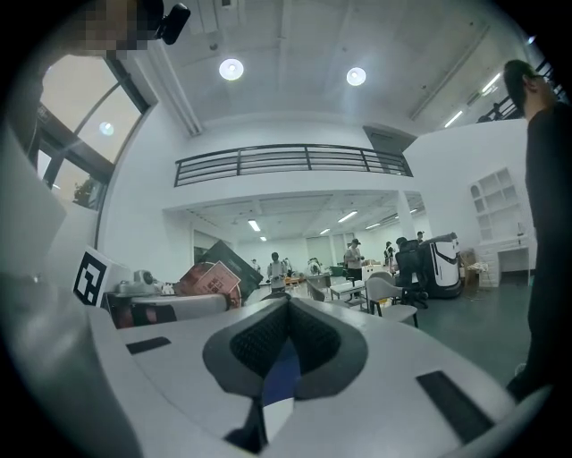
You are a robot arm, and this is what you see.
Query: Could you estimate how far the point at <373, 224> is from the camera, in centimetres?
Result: 665
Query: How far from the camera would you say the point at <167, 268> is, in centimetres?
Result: 233
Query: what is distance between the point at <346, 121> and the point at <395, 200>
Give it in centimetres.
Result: 307
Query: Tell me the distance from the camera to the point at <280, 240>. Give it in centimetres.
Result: 684
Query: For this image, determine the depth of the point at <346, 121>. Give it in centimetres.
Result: 357
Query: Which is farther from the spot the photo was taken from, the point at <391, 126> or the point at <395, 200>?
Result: point at <391, 126>
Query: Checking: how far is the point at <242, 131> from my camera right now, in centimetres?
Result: 322
